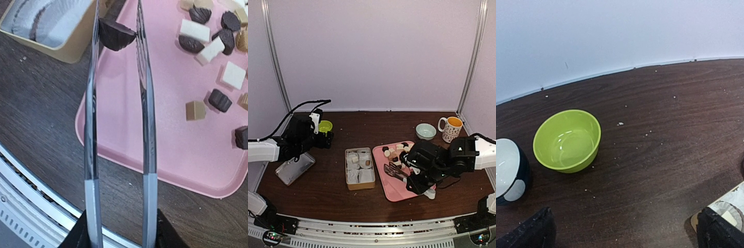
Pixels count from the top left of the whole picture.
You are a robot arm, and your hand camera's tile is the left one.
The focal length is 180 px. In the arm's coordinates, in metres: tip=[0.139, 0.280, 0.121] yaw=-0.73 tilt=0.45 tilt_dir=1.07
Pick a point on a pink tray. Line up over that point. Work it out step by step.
Pink tray: pixel (122, 134)
Spot straight below the gripper: (132, 170)
Gap right in the image ~ -0.010 m
Gap up in the image ~ 0.043 m
Image right, in the arm's axes = (cos(yaw), sin(yaw)) = (cos(-0.73), sin(-0.73)) = (0.745, -0.667)
Image up, in the arm's axes = (-sin(yaw), cos(yaw)) = (0.667, 0.745)
Move = gap right * image right + gap up * image up = -0.010 * (0.745, -0.667) + 0.043 * (0.667, 0.745) = (0.021, 0.039) m
Goal = tip + move = (0.139, 0.280) + (0.021, 0.039) = (0.160, 0.319) m
Length of the move = sqrt(0.021**2 + 0.039**2) = 0.044 m
Already lined up (within 0.02 m)? 0.044 >= 0.02, so no
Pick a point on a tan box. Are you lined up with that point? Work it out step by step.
Tan box: pixel (63, 49)
Spot straight below the gripper: (132, 170)
Gap right in the image ~ -0.066 m
Gap up in the image ~ 0.132 m
Image right, in the arm's axes = (cos(yaw), sin(yaw)) = (cos(-0.73), sin(-0.73)) = (0.745, -0.667)
Image up, in the arm's axes = (-sin(yaw), cos(yaw)) = (0.667, 0.745)
Move = gap right * image right + gap up * image up = -0.066 * (0.745, -0.667) + 0.132 * (0.667, 0.745) = (0.039, 0.142) m
Goal = tip + move = (0.139, 0.280) + (0.039, 0.142) = (0.178, 0.422) m
Length of the move = sqrt(0.039**2 + 0.142**2) = 0.147 m
Lined up (within 0.02 m)? 0.147 >= 0.02, so no
